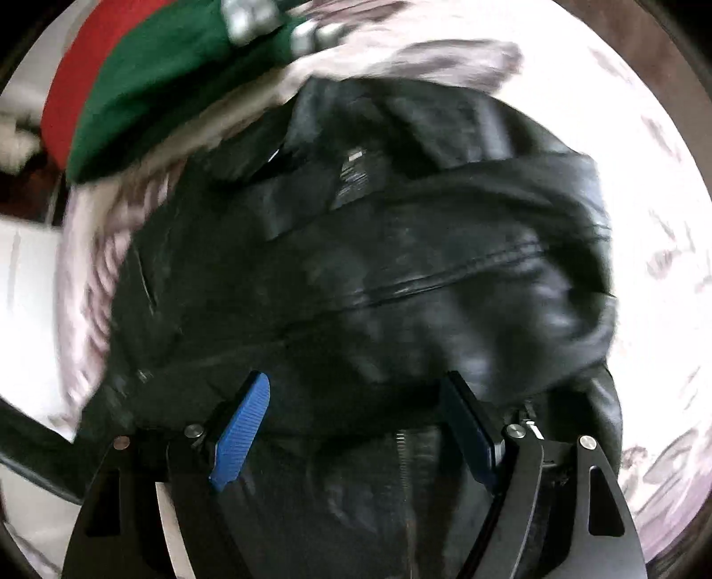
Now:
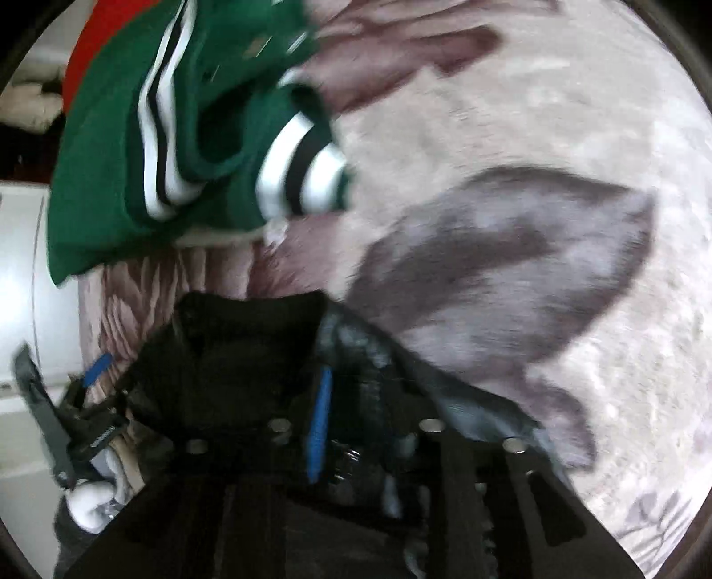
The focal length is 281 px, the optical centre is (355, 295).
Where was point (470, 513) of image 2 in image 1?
on the gripper
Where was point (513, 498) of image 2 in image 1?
on the gripper
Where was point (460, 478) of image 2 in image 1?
on the gripper
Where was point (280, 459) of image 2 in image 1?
on the gripper
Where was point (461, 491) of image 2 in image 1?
on the gripper
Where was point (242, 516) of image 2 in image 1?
on the gripper
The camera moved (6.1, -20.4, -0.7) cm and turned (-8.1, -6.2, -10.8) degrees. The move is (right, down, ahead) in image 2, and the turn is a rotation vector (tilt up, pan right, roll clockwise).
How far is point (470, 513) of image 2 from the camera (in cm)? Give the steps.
Same point in image 1: it moves with the camera, so can't triangulate
Depth ≈ 4.3 cm
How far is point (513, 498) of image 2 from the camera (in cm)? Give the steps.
Same point in image 1: it moves with the camera, so can't triangulate
Depth ≈ 4.6 cm
